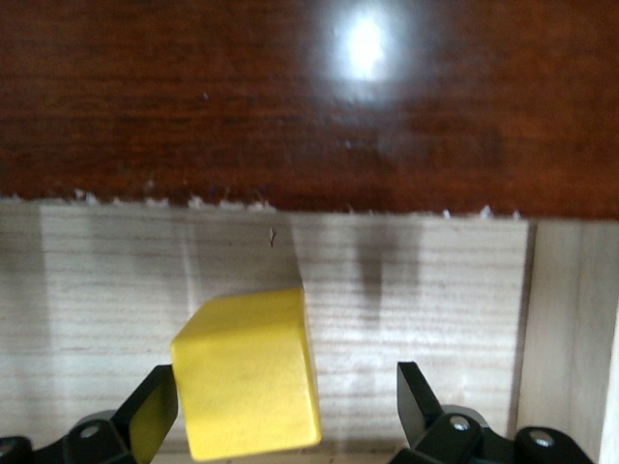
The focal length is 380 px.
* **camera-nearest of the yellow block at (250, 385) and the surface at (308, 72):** The surface at (308, 72).
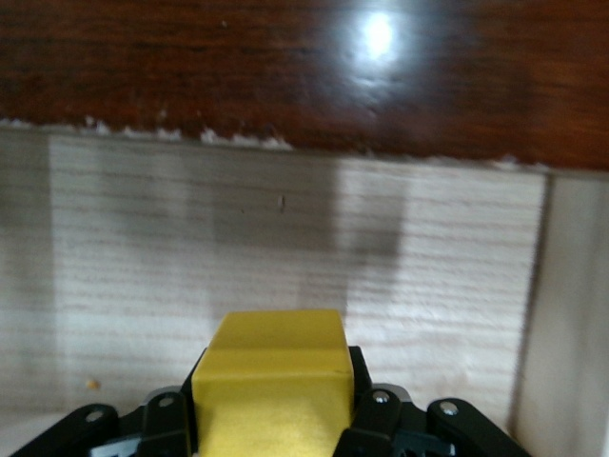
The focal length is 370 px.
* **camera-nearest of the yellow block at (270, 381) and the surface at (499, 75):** The yellow block at (270, 381).
